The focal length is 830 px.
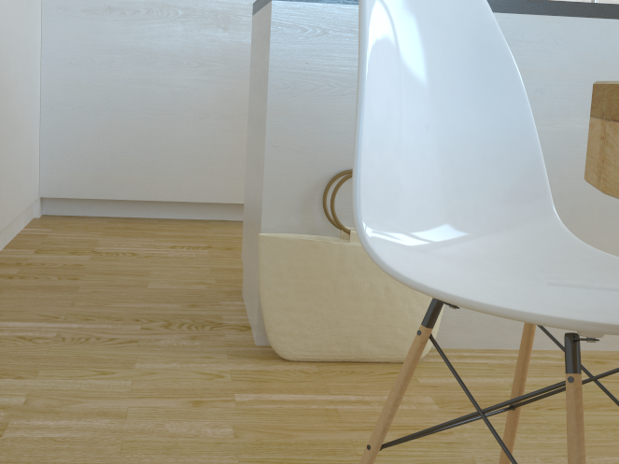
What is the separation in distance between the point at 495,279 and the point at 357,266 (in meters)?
0.90

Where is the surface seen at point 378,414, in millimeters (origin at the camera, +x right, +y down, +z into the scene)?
(149, 394, 1843)

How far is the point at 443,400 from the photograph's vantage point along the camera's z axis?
6.38 ft

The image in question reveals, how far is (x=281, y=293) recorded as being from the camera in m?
2.09

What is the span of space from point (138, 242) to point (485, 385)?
71.6 inches

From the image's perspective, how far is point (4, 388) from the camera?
6.01 feet

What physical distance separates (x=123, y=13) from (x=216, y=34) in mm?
437

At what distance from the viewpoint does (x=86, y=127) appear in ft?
12.5

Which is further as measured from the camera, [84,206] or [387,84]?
[84,206]

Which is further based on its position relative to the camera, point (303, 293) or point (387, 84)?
point (303, 293)

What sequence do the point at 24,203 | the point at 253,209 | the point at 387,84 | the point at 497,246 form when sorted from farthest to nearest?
1. the point at 24,203
2. the point at 253,209
3. the point at 497,246
4. the point at 387,84

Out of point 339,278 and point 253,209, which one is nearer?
point 339,278

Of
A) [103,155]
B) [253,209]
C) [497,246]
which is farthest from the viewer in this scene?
[103,155]

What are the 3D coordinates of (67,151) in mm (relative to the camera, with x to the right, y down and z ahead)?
(-1135, -376, 3804)

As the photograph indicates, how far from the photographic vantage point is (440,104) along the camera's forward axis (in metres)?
1.27

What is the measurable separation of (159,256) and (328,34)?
141 centimetres

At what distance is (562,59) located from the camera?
221 cm

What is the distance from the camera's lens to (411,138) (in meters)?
1.22

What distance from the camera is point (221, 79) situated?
3.85 m

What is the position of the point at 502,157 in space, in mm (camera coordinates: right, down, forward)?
(305, -119, 1326)

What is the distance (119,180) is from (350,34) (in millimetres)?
2038

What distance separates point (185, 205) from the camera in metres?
4.03

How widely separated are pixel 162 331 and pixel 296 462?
0.82 m
